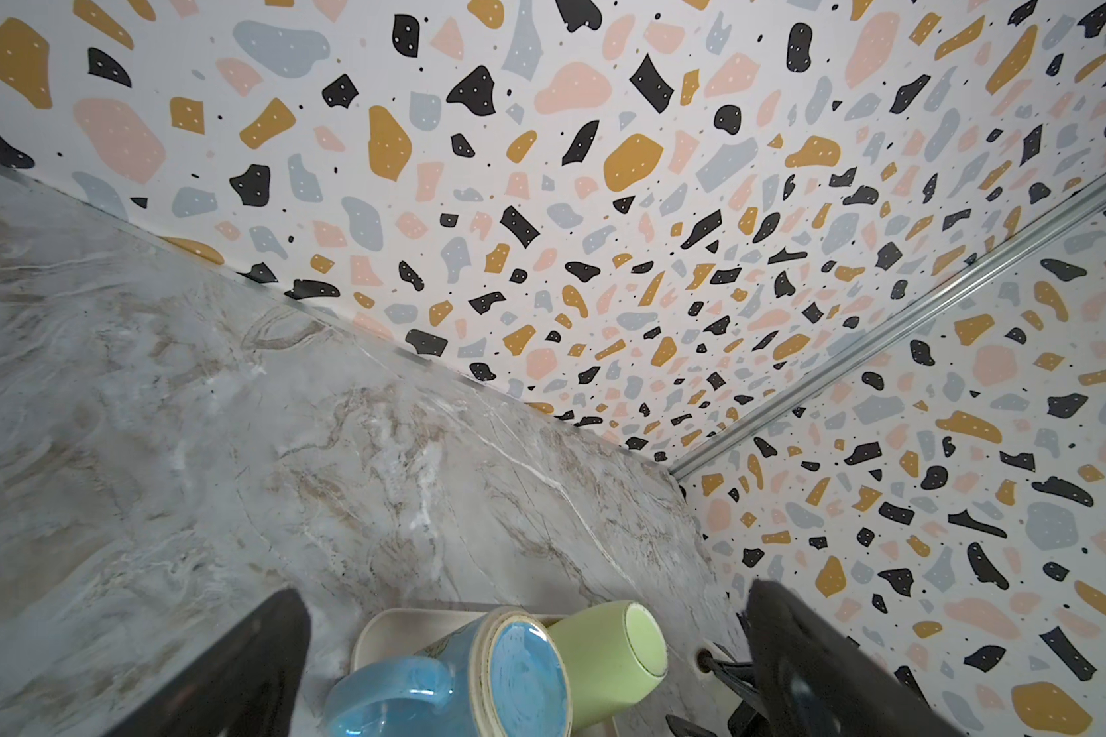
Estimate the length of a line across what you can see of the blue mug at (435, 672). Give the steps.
True size ≈ 12.9 cm
Endpoints: (354, 672), (564, 672)
Size in pixels = 564 − 354 = 210 px
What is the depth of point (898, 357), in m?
0.807
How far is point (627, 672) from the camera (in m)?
0.356
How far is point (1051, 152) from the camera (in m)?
0.627
